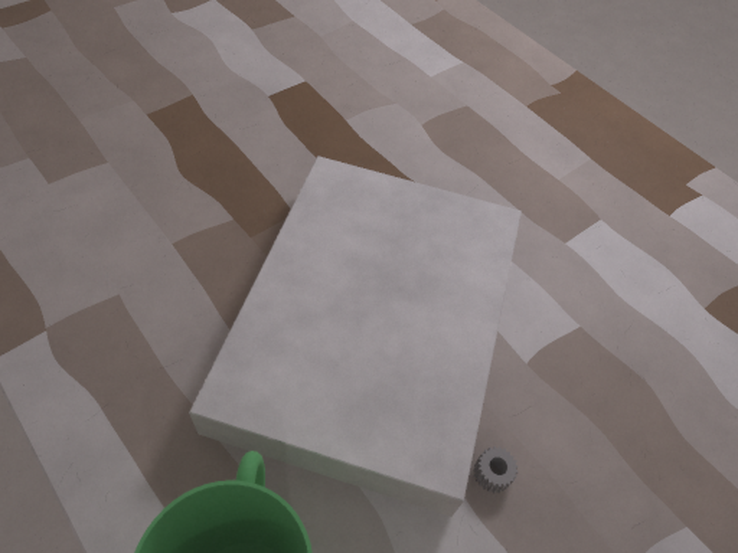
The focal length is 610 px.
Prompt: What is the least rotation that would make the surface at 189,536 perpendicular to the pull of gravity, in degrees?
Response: 86°

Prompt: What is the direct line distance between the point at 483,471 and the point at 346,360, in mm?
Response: 116 mm

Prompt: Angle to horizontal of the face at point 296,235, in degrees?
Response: 0°

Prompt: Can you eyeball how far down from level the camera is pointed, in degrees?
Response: 55°

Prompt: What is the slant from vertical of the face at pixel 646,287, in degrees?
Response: 90°

